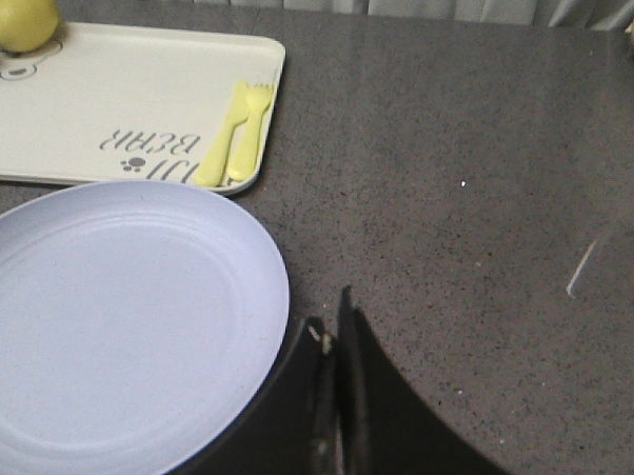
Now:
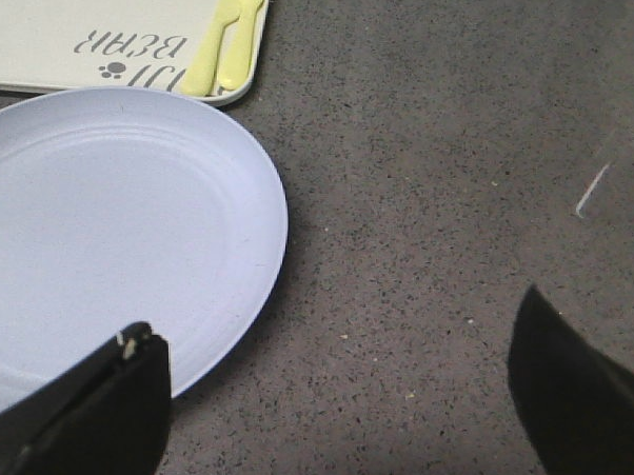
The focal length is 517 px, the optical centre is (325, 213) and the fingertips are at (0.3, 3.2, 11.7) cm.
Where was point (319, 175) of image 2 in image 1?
[318, 256]
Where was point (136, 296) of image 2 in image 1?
[148, 369]
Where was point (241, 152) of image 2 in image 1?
[248, 236]
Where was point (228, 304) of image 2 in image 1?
[233, 376]
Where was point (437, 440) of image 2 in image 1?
out of view
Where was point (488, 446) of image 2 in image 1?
out of view
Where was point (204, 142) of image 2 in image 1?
[214, 227]
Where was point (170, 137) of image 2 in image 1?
[183, 223]
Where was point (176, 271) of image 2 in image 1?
[185, 345]
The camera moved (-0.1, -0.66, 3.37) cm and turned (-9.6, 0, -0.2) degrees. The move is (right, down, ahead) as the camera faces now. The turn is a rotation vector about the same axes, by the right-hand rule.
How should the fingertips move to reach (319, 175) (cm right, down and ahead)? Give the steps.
Match in image 1: (318, 256)
Lens distortion: small
With the camera's turn undone = (318, 256) rotated by (9.6, 0, 0.2) degrees = (318, 169)
Parallax in y = 169 − 175 = -6 px, too small to triangulate
Depth ≈ 35.3 cm
Right of the camera = (x − centre x) × depth ÷ focal length = (319 − 325) × 35.3 ÷ 517 = -0.4 cm
Down from the camera = (y − centre y) × depth ÷ focal length = (175 − 213) × 35.3 ÷ 517 = -2.6 cm
Offset = (right, down, depth) − fingertips = (-0.4, -2.6, 35.3) − (0.3, 3.2, 11.7) = (-0.7, -5.8, 23.6) cm
Between the fingers? no
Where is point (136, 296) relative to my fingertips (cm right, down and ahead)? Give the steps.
Match in image 1: (148, 369)
Lens distortion: small
With the camera's turn undone = (148, 369) rotated by (9.6, 0, 0.2) degrees = (154, 278)
Parallax in x = 154 − 136 = 18 px
Pixels from centre = 154 − 325 = -171 px
Depth = (focal length × move right − pixels from centre × move ahead) ÷ parallax = (517 × (-0.1) − (-171) × 3.37) ÷ 18 = (-51.7 − (-576.27)) ÷ 18 = 524.57 ÷ 18 = 29.1 cm
Right of the camera = (x − centre x) × depth ÷ focal length = (136 − 325) × 29.1 ÷ 517 = -10.6 cm
Down from the camera = (y − centre y) × depth ÷ focal length = (296 − 213) × 29.1 ÷ 517 = 4.7 cm
Offset = (right, down, depth) − fingertips = (-10.6, 4.7, 29.1) − (0.3, 3.2, 11.7) = (-10.9, 1.5, 17.4) cm
Between the fingers? no
